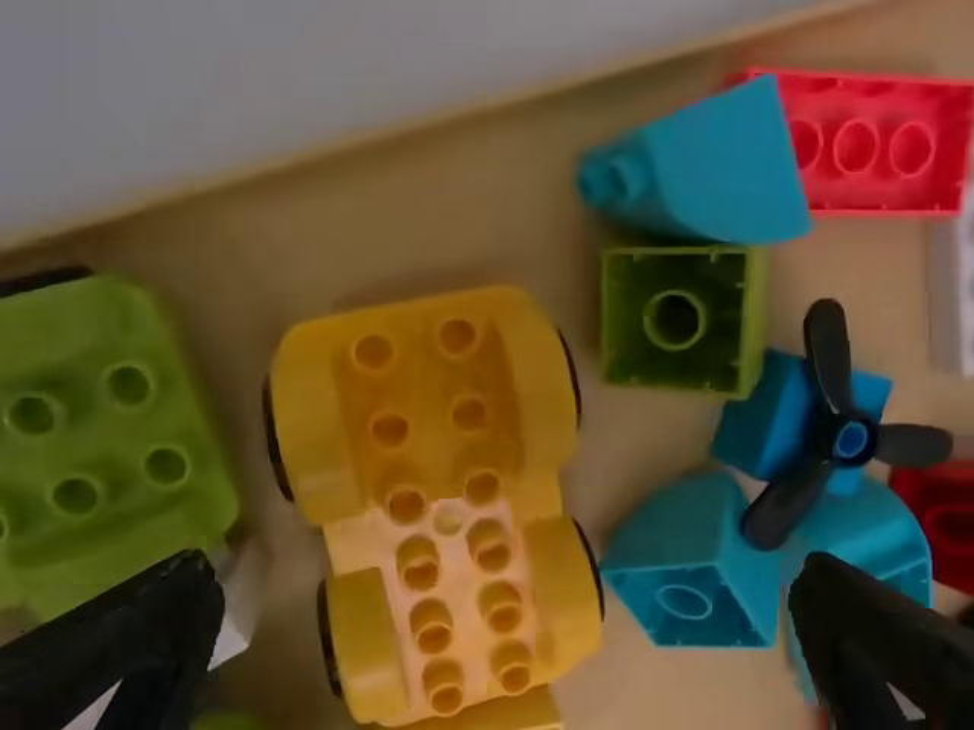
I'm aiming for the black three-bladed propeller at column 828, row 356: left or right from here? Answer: Right
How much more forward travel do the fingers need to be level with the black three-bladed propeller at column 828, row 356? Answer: Approx. 5.6 centimetres
